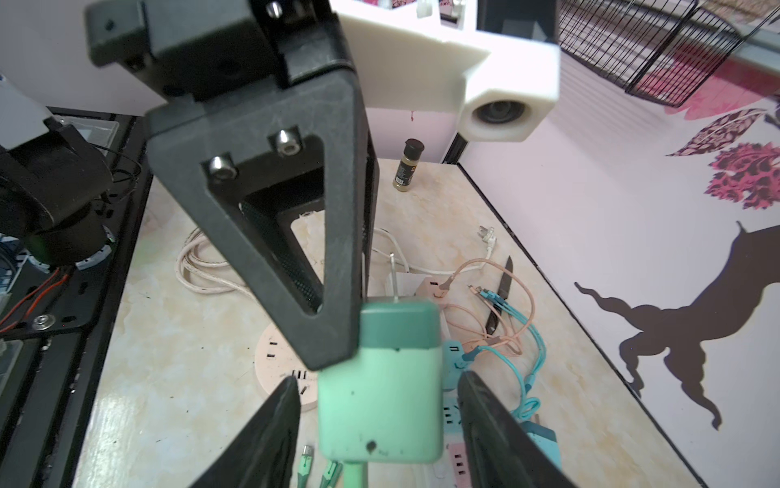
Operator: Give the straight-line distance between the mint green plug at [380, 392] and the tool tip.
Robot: 0.6 in
